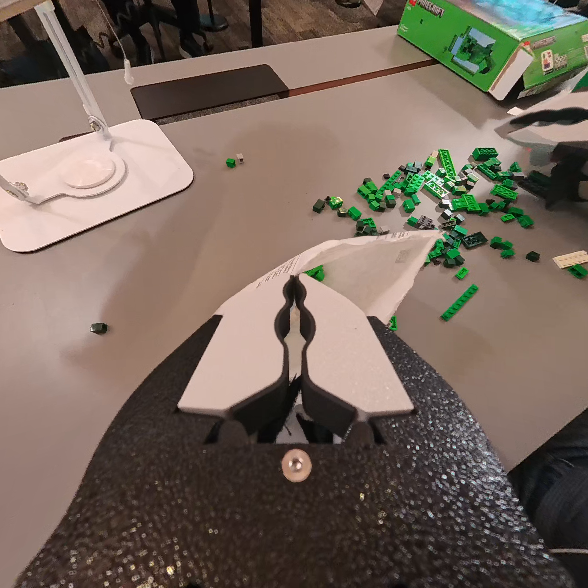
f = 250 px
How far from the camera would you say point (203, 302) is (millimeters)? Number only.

265

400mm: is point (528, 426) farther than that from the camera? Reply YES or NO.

NO.

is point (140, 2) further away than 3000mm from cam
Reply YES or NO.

NO.

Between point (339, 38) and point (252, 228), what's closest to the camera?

point (252, 228)

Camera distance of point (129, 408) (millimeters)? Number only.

63

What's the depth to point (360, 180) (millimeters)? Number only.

360

